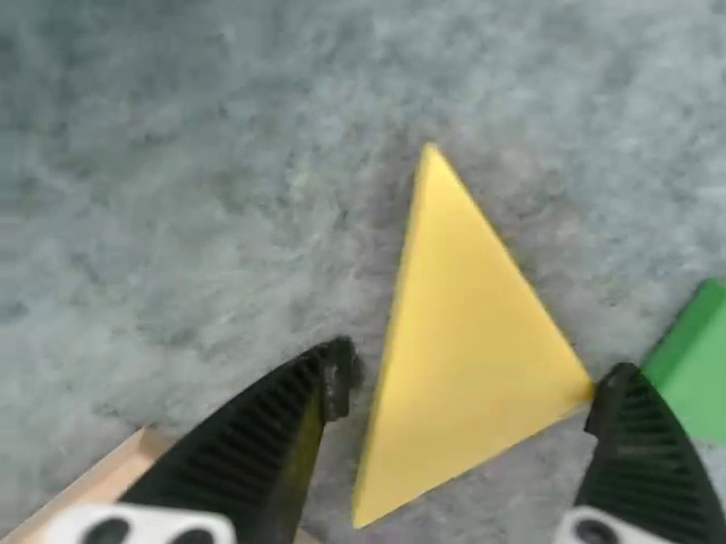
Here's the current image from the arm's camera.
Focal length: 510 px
Question: Would you say the yellow triangle @ (454, 294) sits under 60 mm away from the camera?
Answer: nope

Question: In this picture, how far from the camera is the spot at pixel (389, 355)? Give it in mm. Roughly is fine. Tell me briefly.
Answer: 108 mm or so.

Question: Camera distance of the spot at pixel (270, 181)? Give it in mm. Roughly is fine. Answer in a sentence.
Answer: I'd estimate 97 mm.

Question: What distance separates the spot at pixel (220, 66) from the camera? Give it in mm. Roughly is fine. Tell me briefly.
Answer: Approximately 88 mm.

Question: need distance the spot at pixel (220, 66) to the yellow triangle @ (454, 294)
Give it in mm. Roughly is fine. Answer in a sentence.
Answer: It's about 59 mm.

